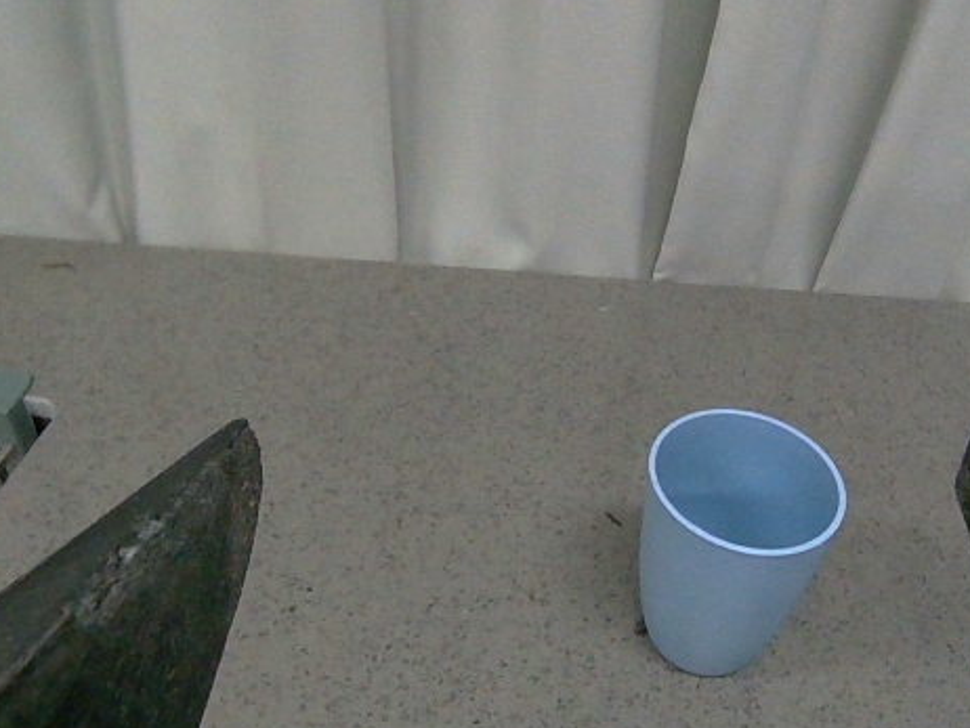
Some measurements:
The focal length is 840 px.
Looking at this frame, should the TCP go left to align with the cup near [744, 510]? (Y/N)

N

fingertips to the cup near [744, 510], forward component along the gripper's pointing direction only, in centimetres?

Approx. 20.9 cm

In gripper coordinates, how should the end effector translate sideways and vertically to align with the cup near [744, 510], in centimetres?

Right by 9.2 cm and down by 21.5 cm

